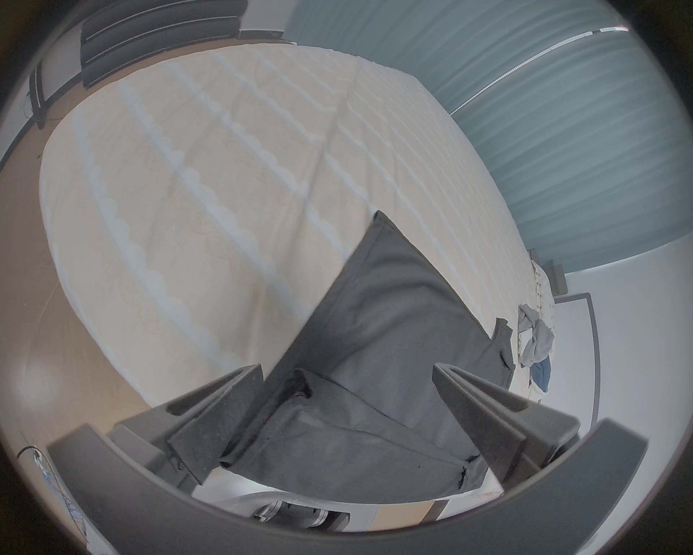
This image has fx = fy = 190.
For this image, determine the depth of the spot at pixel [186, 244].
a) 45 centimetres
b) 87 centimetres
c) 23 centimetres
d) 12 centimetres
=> d
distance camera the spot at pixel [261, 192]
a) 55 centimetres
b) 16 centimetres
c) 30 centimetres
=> b
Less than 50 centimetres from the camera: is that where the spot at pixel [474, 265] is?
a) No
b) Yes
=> b
